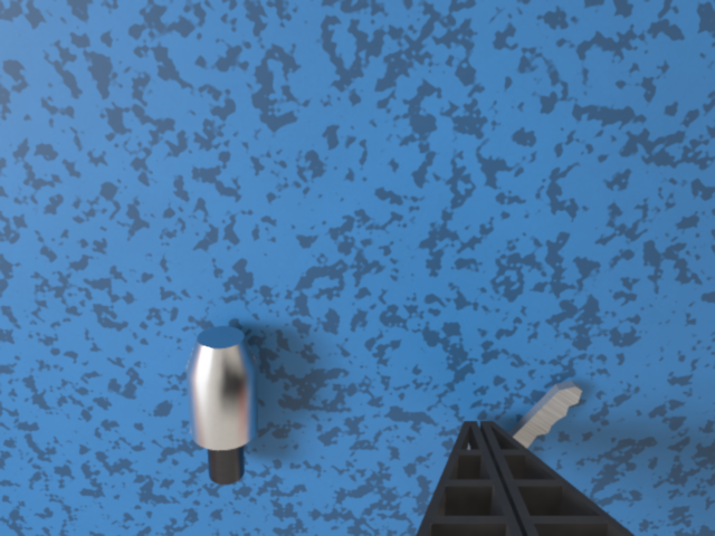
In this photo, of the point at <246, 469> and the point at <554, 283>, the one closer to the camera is the point at <554, 283>.
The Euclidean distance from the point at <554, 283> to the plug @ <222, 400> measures 75 mm.
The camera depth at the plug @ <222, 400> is 127 mm.
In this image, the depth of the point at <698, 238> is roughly 128 mm.
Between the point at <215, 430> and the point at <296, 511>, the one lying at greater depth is the point at <296, 511>.
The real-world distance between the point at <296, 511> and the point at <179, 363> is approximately 52 mm.
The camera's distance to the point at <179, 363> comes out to 141 mm.
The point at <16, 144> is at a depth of 122 mm.
